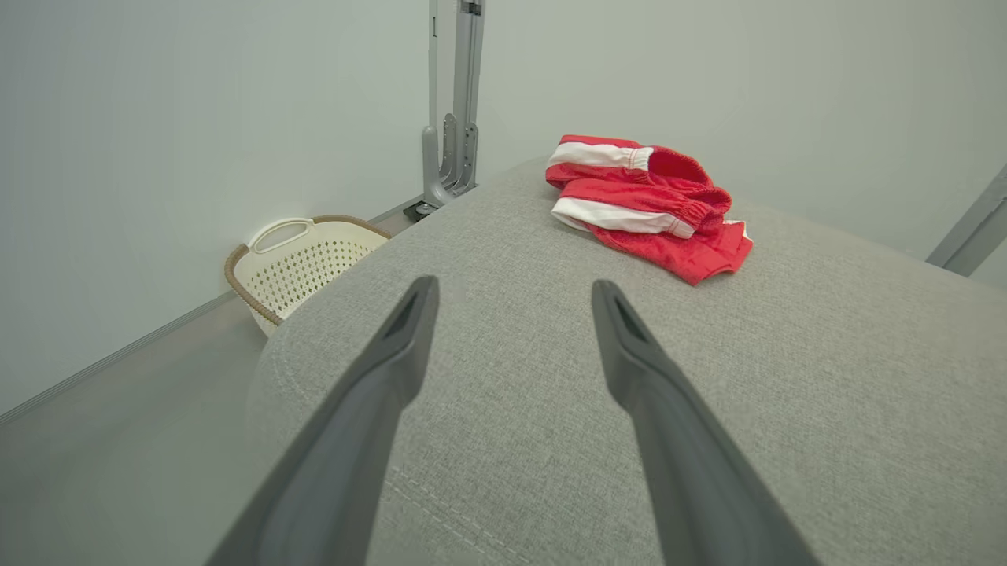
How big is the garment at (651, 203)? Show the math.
True span ~ 19.5 cm
Edge pixels: (551, 157), (750, 248)
Span in pixels = sqrt((750 - 551)**2 + (248 - 157)**2) = 219 px
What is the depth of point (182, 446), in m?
0.49
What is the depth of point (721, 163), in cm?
69.4
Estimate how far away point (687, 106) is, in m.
0.68
